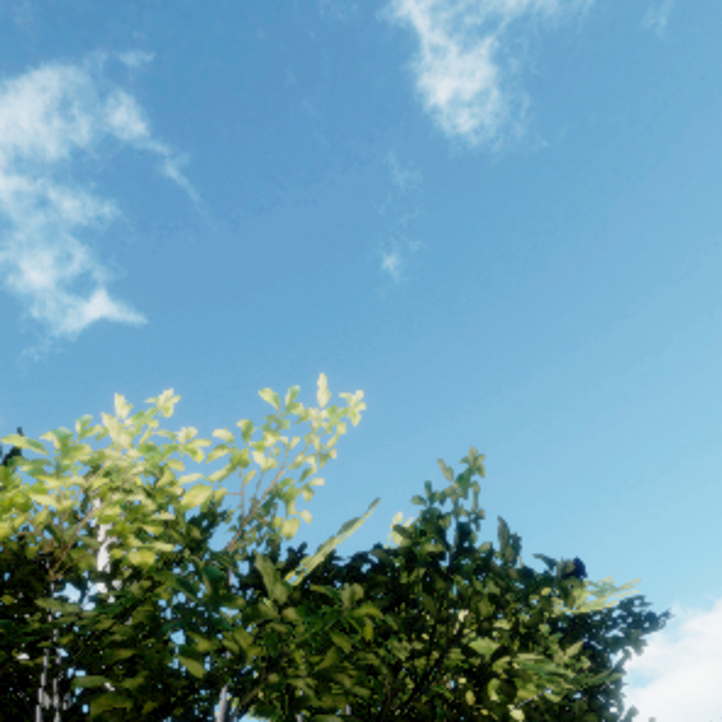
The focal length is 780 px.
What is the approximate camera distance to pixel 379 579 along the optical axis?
5.79 m

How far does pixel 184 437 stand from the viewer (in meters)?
4.25

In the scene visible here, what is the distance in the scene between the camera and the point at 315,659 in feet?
18.8

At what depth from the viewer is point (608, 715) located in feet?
34.3

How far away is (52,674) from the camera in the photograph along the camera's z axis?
4.71 metres

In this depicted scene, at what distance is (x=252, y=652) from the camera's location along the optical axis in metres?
4.40

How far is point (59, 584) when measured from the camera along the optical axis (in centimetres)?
555

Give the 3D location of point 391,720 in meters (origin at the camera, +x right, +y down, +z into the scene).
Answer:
(0.19, 2.34, 4.65)

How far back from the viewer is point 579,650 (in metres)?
10.6

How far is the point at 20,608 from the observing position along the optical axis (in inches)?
174
